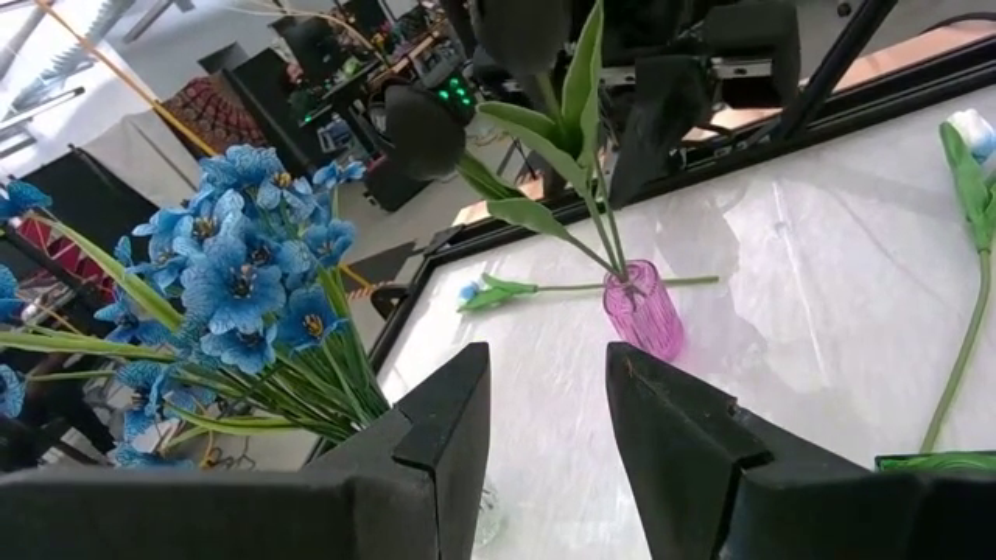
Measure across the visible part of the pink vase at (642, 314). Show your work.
True size ≈ 5.2 cm
Edge pixels: (614, 329), (671, 300)
Size in the image = sqrt((671 - 614)^2 + (329 - 300)^2) = 64 px
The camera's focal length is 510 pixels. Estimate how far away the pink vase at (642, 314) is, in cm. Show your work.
Distance = focal length * true size / size in the image = 510 * 5.2 / 64 = 41.4 cm
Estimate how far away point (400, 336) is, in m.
0.693
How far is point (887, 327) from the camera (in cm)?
34.2
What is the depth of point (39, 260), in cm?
245.2
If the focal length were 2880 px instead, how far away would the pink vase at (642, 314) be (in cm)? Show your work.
Distance = focal length * true size / size in the image = 2880 * 5.2 / 64 = 234.0 cm
